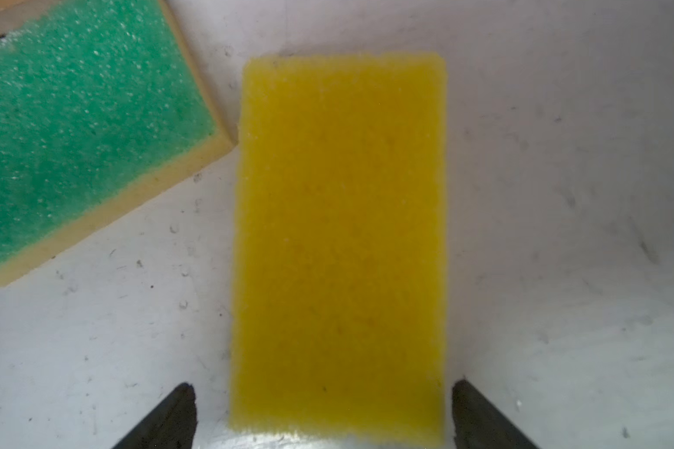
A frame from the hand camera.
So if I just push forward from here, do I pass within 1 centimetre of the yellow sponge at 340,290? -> Nope.
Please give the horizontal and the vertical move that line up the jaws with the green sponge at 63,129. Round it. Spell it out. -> Nine centimetres to the left; seven centimetres up.
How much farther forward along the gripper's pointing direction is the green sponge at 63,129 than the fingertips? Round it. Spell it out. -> Five centimetres.
